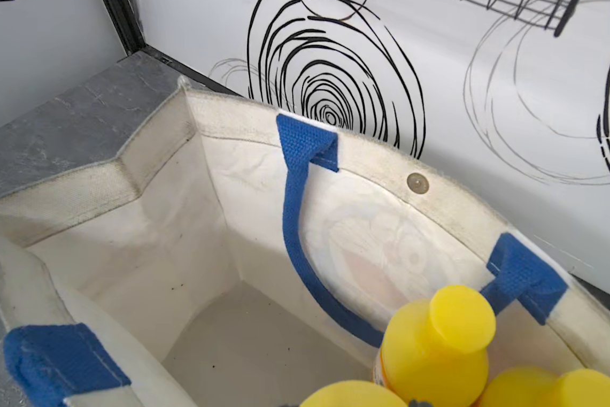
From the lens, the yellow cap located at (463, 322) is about 148 mm away.
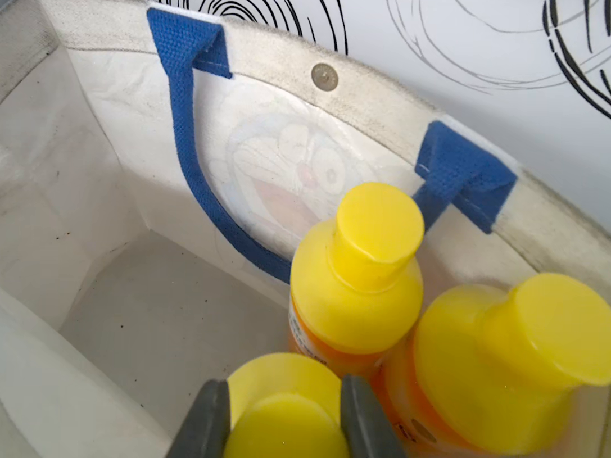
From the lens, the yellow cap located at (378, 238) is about 117 mm away.
